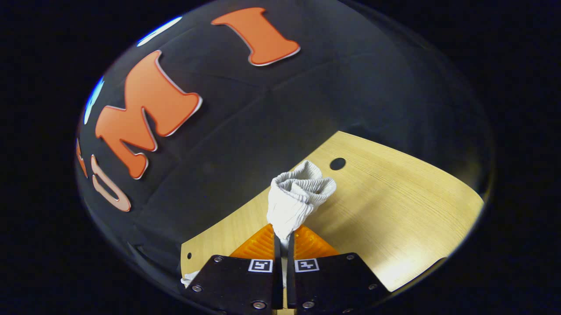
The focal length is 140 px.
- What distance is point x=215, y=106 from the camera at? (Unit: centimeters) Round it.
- 31 cm
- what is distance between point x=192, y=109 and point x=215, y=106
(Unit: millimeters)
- 64 mm
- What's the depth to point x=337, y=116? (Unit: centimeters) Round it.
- 49 cm
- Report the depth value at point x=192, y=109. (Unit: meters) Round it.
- 0.28 m
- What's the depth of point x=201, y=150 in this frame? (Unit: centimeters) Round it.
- 34 cm
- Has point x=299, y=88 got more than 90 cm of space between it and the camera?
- no
